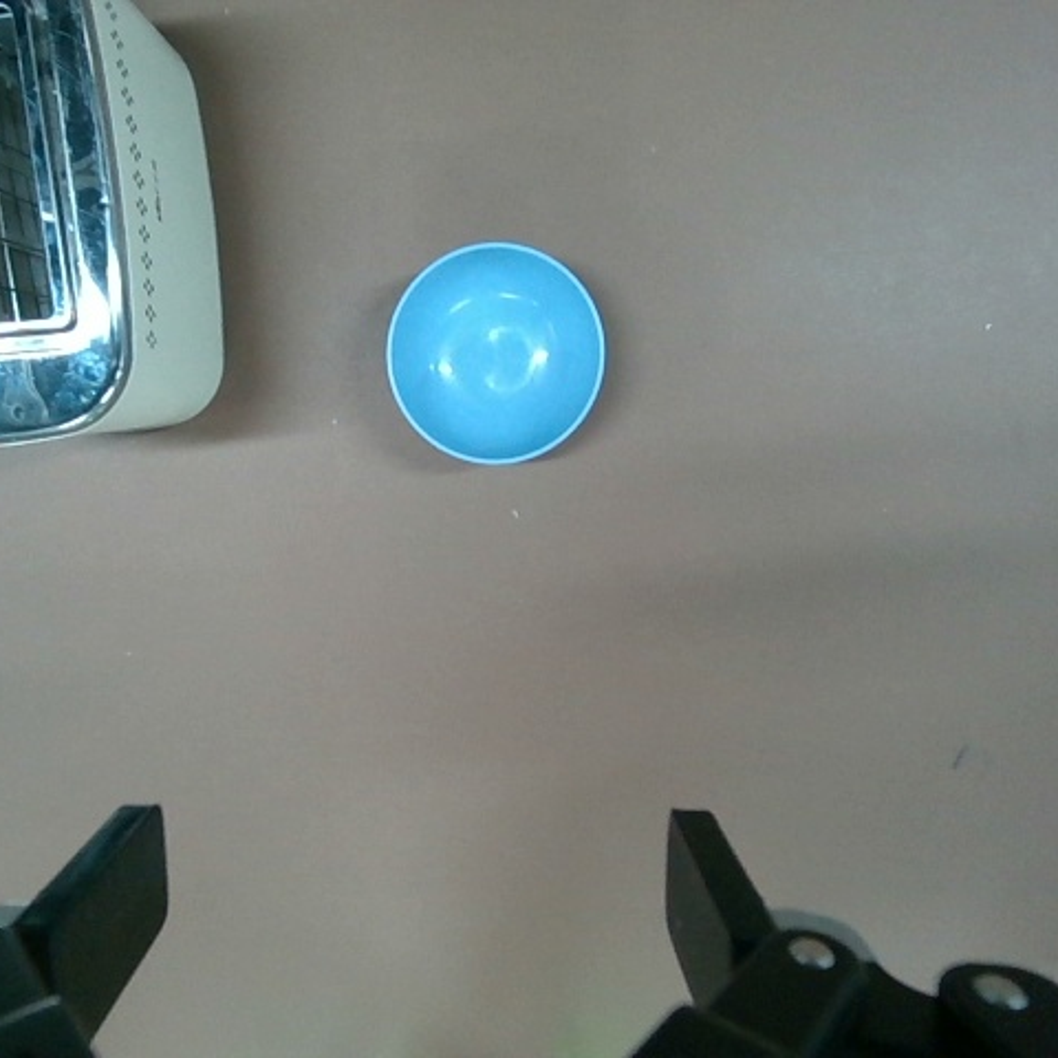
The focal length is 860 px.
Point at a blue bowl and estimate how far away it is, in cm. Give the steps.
Pixel: (494, 358)
Endpoints: (495, 243), (495, 463)
Span in the image = 463 − 243 = 220 px
Physical span ≈ 13.9 cm
Depth = focal length × physical span / span in the image = 860 × 13.9 / 220 = 54.3 cm
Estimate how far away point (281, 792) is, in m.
0.635
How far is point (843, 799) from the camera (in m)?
0.626
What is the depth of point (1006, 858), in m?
0.631
